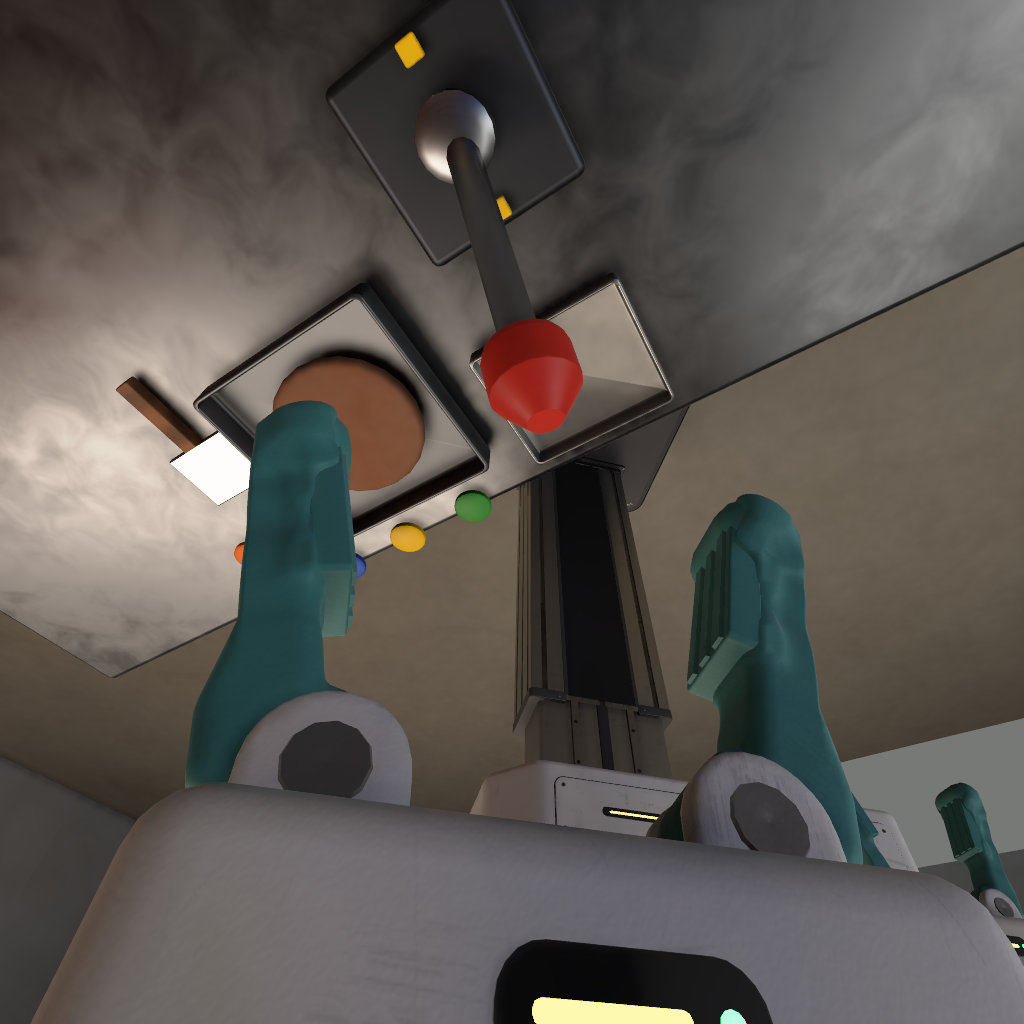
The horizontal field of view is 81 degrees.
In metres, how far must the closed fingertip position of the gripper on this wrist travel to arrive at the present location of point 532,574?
0.94

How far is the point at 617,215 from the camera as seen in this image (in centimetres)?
51.3

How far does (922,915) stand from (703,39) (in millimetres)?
555

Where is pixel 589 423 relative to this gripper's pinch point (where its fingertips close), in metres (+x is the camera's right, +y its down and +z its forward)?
(0.078, -0.090, 0.514)

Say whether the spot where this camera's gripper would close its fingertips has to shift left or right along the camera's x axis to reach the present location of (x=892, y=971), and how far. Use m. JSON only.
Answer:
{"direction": "right", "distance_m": 0.024}

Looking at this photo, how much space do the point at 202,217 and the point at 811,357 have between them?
1401 mm

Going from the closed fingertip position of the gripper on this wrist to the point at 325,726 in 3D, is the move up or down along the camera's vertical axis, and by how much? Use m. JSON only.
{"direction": "down", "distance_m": 0.027}

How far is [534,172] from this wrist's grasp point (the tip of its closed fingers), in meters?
0.44

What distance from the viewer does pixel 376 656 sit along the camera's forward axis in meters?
2.26

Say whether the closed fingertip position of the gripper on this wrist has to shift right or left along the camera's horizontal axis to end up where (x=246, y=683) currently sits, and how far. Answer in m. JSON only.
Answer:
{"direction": "left", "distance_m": 0.035}

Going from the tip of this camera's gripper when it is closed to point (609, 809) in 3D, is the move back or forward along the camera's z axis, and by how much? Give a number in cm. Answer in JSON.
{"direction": "forward", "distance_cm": 36.5}

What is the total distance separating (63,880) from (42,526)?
10.038ft

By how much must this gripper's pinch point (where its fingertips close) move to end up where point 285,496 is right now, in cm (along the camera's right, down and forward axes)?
(-4.0, 0.2, -3.0)

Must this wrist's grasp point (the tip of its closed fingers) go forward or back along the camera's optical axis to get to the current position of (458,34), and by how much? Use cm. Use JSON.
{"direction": "forward", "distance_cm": 29.8}

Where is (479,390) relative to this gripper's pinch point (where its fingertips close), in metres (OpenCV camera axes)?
(-0.038, -0.122, 0.497)

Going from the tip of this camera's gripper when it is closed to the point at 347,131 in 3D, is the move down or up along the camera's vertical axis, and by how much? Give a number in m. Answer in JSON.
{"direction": "up", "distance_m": 0.290}

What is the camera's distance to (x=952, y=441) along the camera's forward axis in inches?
63.83

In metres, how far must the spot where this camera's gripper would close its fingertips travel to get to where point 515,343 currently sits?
0.22

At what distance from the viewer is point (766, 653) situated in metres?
0.09

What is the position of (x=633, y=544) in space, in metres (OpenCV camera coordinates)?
(0.243, 0.065, 1.192)
